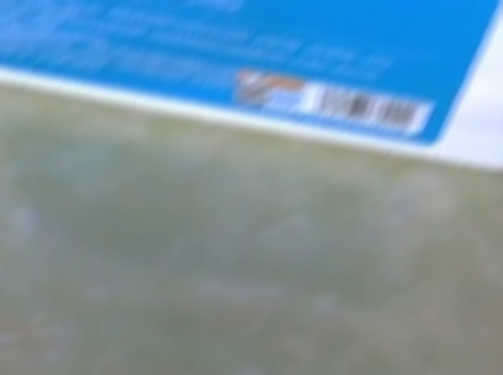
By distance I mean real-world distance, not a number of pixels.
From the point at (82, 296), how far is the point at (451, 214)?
About 0.149 m.
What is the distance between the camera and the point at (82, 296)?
About 0.274 m.
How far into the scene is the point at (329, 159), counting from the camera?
About 0.315 m.
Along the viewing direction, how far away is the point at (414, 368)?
About 0.265 m.
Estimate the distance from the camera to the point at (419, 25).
About 0.245 m.
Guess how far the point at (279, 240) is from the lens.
About 0.292 m.
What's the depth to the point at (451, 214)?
About 0.304 m.
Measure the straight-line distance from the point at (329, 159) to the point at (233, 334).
About 0.089 m.
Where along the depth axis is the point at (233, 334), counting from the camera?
About 0.268 m.
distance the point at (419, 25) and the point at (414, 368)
About 0.122 m.
